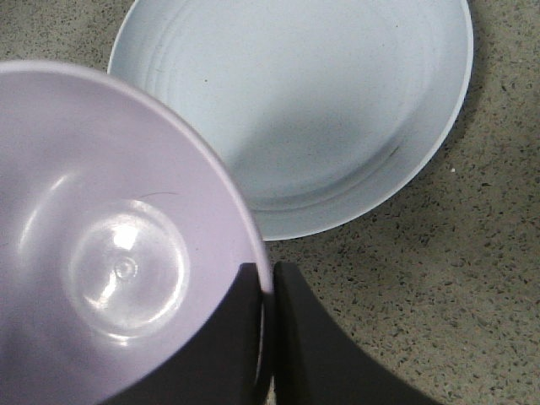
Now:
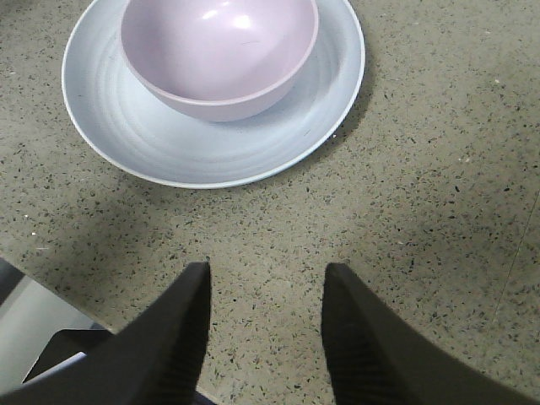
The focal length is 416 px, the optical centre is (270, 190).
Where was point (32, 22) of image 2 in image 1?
[79, 32]
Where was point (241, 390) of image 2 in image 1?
out of view
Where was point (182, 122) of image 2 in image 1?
[241, 145]
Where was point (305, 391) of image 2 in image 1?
out of view
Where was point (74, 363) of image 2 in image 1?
on the gripper
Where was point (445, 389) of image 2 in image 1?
on the gripper
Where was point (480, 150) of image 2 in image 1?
out of view
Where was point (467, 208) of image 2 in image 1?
out of view
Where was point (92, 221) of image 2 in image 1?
hidden
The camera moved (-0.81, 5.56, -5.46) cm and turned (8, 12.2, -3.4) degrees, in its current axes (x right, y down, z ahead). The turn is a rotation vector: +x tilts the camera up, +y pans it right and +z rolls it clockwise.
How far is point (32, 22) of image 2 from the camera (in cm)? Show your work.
Same point in image 1: (79, 32)
Lens distortion: small
Without the rotation = (79, 32) rotated by (-8, -12.2, 3.4) degrees = (-20, 66)
Disparity in x = -20 − 32 = -52 px
Pixels from centre = -20 − 270 = -290 px
Depth = (focal length × move right − pixels from centre × move ahead) / disparity = (416 × (-0.81) − (-290) × (-5.46)) / (-52) = (-336.96 − 1583.4) / (-52) = -1920.36 / (-52) = 36.9 cm
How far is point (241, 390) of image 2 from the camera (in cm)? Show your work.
Same point in image 1: out of view, so can't triangulate
Depth ≈ 24.1 cm
